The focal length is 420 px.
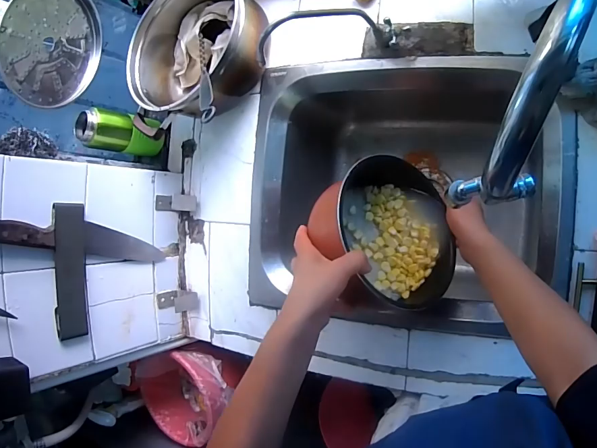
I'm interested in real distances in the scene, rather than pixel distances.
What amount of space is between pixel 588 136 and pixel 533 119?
13.66 inches

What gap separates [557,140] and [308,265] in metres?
0.369

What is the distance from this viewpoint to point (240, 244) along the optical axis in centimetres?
72.9

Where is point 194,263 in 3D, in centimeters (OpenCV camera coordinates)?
(-20.4, 7.5, 78.5)

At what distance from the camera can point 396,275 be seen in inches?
22.02

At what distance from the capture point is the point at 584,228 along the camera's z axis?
1.509 feet

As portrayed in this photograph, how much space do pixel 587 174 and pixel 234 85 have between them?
1.791ft

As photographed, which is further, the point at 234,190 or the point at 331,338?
the point at 234,190

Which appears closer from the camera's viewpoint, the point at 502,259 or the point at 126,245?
the point at 502,259

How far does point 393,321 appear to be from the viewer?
0.582m

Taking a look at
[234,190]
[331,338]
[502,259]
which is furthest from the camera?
[234,190]

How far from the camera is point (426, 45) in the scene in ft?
1.819

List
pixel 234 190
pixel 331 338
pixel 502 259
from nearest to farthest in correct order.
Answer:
pixel 502 259 < pixel 331 338 < pixel 234 190

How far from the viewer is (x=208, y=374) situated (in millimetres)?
789

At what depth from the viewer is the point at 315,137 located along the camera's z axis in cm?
75.9

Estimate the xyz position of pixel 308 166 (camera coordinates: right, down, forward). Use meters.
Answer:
(0.017, -0.107, 0.774)

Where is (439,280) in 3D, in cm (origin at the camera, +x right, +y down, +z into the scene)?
(19.0, 7.7, 54.2)

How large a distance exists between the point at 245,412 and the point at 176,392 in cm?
63.4

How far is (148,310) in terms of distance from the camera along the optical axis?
0.722 metres

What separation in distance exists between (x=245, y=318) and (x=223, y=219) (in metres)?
0.179

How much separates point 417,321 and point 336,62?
41.8 centimetres

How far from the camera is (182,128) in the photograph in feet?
2.601
